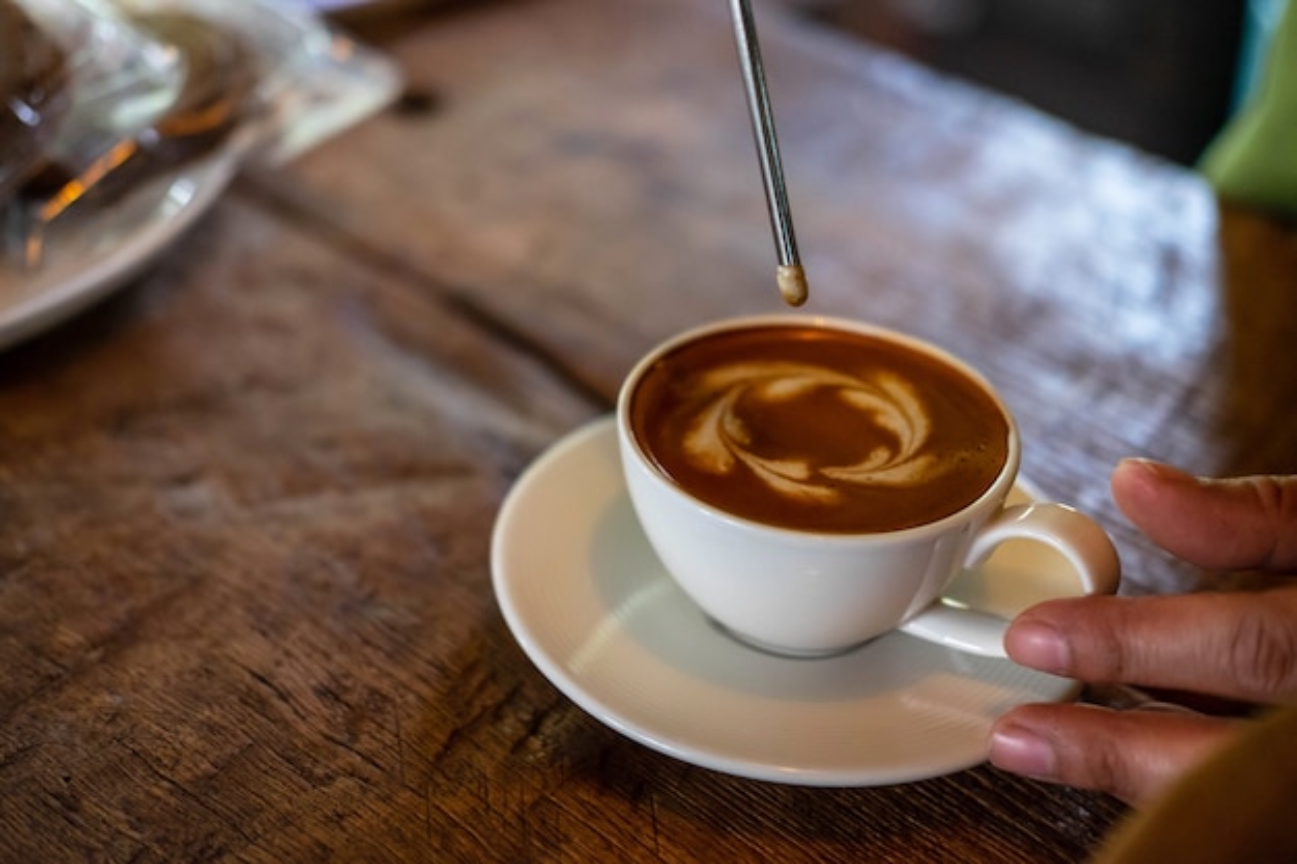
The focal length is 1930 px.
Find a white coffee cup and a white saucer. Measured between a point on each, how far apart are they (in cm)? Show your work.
White coffee cup: at (846, 564), depth ≈ 38.4 cm
White saucer: at (715, 676), depth ≈ 40.6 cm
Gap in the image plane ≈ 3.6 cm
Depth gap = 40.6 - 38.4 = 2.2 cm
Straight-line distance = sqrt(gap in the image plane^2 + depth gap^2) = sqrt(3.6^2 + 2.2^2) = 4.2 cm
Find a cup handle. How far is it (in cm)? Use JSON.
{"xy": [1020, 527], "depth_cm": 39.8}
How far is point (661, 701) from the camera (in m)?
0.394
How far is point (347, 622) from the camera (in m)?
0.425
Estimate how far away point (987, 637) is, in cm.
39.9
